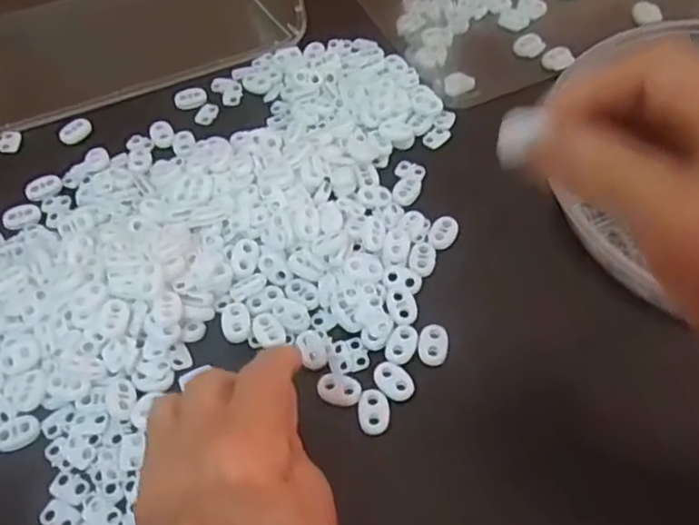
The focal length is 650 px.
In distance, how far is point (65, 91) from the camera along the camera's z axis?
0.565 m

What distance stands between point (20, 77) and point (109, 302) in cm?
30.9

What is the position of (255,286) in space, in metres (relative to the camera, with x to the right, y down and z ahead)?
(-0.053, 0.014, 0.367)

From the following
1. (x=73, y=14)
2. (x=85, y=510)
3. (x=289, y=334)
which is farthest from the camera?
(x=73, y=14)

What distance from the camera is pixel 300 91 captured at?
455 millimetres

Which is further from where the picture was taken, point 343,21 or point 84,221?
point 343,21

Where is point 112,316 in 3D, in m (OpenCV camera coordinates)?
(-0.126, 0.029, 0.343)

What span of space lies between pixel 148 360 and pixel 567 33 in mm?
379

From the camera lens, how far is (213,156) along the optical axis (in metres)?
0.413

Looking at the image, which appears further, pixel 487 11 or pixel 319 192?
pixel 487 11

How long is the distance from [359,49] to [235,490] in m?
0.366

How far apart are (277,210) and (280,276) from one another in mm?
40

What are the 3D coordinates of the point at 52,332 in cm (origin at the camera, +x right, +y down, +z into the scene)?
(-15.8, 3.7, 34.4)

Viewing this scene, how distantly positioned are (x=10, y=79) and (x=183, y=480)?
0.458 meters

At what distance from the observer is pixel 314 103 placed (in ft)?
1.470

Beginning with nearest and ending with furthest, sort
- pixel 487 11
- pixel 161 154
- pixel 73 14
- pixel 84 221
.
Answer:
pixel 84 221
pixel 161 154
pixel 487 11
pixel 73 14

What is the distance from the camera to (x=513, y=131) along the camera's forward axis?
23.7cm

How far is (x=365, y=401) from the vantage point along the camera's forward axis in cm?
32.6

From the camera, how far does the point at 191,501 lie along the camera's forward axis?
222 mm

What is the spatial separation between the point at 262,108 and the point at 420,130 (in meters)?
0.115

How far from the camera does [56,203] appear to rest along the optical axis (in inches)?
16.43

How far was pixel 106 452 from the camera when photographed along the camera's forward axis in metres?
0.319

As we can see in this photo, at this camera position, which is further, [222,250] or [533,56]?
[533,56]
